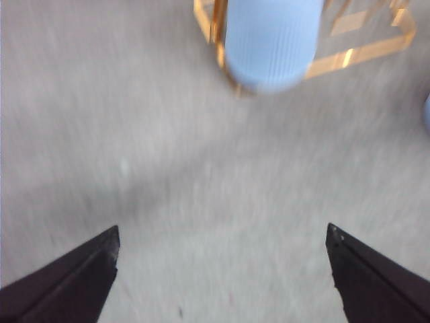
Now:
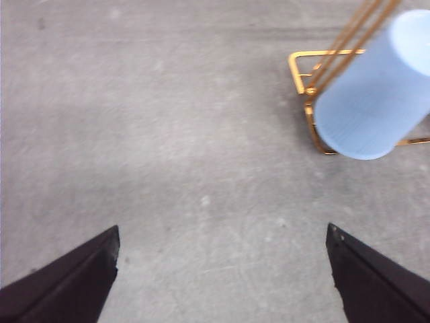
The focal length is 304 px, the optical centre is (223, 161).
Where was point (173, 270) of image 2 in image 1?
hidden
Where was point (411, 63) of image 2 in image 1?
out of view
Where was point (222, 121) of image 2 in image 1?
[129, 77]
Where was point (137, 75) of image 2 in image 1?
[26, 48]
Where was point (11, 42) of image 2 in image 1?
out of view
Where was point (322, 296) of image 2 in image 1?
[259, 230]
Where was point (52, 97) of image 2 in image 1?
out of view
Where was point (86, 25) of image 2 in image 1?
out of view
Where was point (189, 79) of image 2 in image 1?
[85, 39]
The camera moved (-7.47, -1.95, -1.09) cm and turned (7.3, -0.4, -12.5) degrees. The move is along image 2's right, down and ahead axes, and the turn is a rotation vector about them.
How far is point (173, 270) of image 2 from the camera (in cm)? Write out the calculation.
Match in image 1: hidden, so can't triangulate
Depth by eye ≈ 26.8 cm
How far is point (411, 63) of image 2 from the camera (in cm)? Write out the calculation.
Match in image 1: out of view, so can't triangulate
Depth by eye ≈ 19.8 cm
